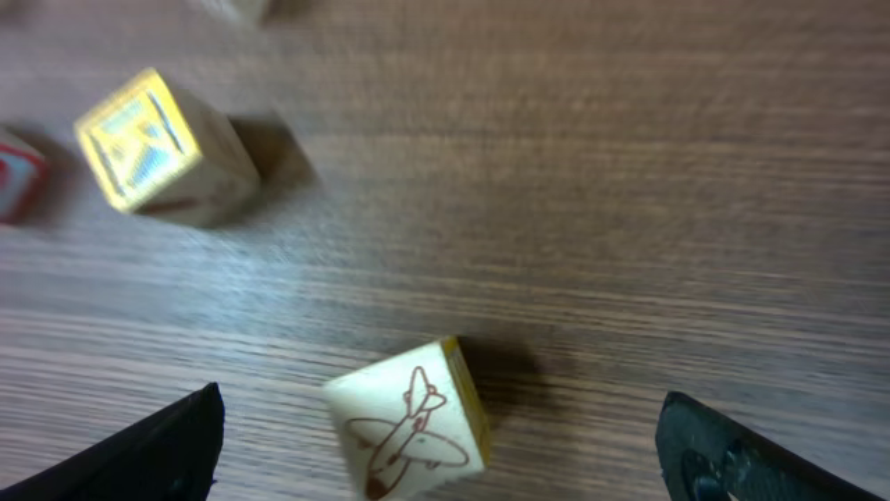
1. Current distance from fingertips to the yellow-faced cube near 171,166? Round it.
4 in.
